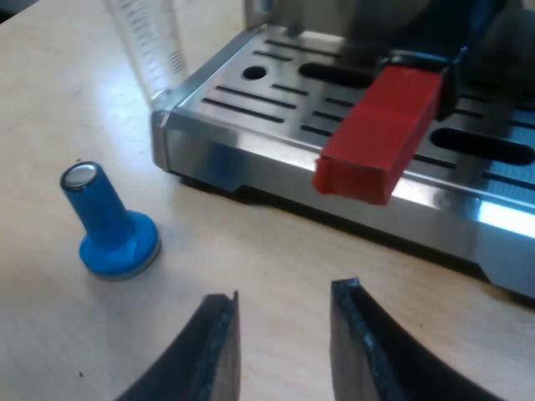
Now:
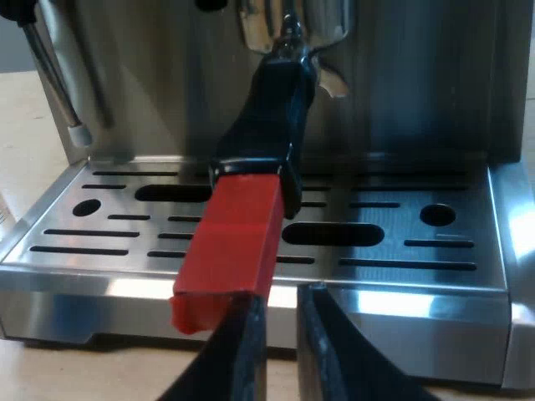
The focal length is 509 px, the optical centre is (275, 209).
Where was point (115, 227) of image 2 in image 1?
[276, 96]
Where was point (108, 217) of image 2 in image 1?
[271, 86]
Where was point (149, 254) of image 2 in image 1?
[301, 127]
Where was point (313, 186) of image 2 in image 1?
[473, 95]
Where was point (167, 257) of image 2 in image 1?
[317, 133]
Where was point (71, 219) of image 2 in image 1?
[239, 80]
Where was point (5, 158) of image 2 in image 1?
[184, 13]
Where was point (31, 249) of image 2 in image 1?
[202, 100]
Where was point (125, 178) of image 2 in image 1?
[292, 51]
